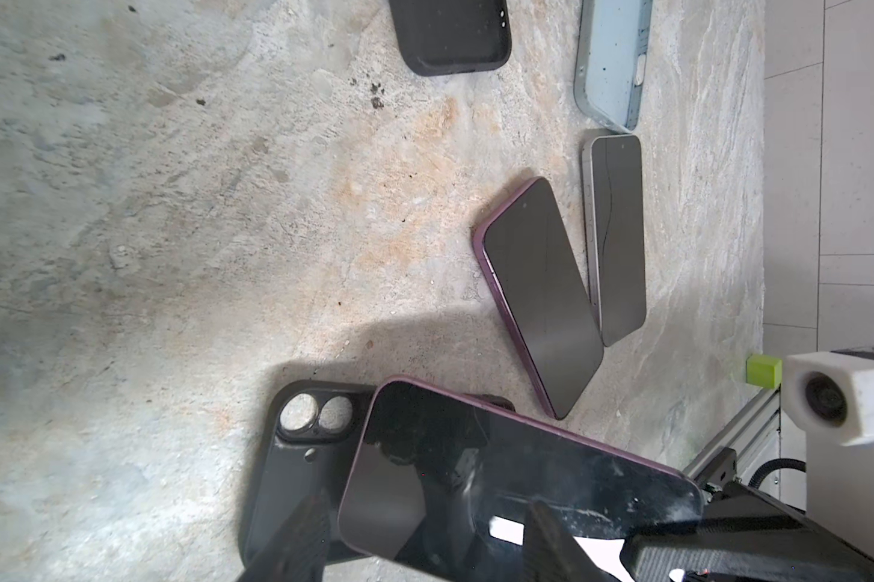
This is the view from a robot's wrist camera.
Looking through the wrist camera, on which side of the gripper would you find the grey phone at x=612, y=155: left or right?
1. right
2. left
1
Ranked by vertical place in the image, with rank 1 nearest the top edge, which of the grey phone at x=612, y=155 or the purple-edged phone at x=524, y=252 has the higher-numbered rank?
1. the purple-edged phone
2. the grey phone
1
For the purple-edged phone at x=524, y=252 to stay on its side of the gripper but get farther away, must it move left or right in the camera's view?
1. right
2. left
1
